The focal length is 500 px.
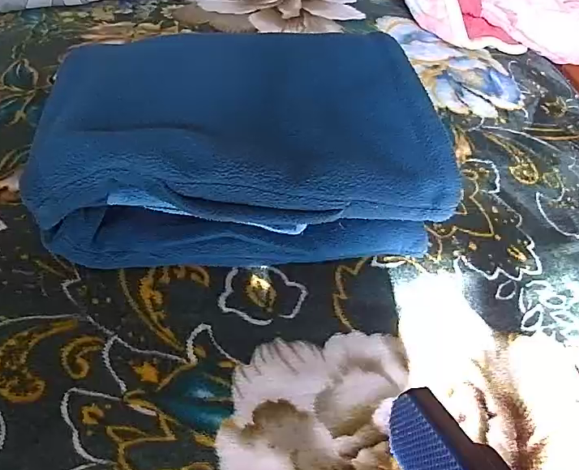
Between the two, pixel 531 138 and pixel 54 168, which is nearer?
pixel 54 168

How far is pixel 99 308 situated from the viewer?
280 millimetres

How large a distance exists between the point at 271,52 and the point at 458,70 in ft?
0.93

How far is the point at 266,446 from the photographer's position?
24.8 cm

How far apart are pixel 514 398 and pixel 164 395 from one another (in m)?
0.22

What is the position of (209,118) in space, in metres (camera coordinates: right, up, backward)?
(-0.044, 0.066, -0.277)

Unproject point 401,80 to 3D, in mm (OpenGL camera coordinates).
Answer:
(77, 100, -315)

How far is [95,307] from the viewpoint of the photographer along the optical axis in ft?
0.92

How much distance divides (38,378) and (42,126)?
14.5cm

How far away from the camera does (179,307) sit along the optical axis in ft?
0.95

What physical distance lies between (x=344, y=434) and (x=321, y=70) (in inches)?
8.85

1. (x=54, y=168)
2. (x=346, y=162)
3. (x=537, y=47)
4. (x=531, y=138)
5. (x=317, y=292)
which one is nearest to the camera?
(x=54, y=168)

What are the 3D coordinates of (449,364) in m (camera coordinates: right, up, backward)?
(0.102, -0.078, -0.293)

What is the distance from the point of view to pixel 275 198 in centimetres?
26.1

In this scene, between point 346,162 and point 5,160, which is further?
point 5,160

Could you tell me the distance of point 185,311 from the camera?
290 millimetres

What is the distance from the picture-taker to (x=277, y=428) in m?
0.25

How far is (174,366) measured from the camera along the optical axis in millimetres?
268

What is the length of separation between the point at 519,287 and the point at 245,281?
0.20 m

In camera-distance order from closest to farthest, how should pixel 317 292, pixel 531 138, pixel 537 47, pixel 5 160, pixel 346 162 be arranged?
pixel 346 162 → pixel 317 292 → pixel 5 160 → pixel 531 138 → pixel 537 47

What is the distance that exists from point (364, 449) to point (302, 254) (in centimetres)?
12.4

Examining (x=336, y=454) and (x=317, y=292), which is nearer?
(x=336, y=454)

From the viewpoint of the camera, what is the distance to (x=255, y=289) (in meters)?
0.31
